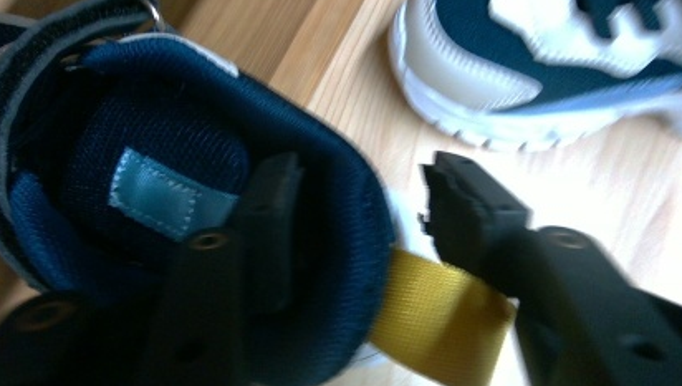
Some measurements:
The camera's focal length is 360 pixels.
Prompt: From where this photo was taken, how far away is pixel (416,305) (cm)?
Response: around 8.1 centimetres

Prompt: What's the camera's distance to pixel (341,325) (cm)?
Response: around 7.9 centimetres

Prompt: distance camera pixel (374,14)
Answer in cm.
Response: around 19.4 centimetres

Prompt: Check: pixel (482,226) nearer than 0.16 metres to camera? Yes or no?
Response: yes

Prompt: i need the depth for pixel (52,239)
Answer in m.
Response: around 0.104 metres

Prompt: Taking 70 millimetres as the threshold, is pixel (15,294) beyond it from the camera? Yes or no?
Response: yes

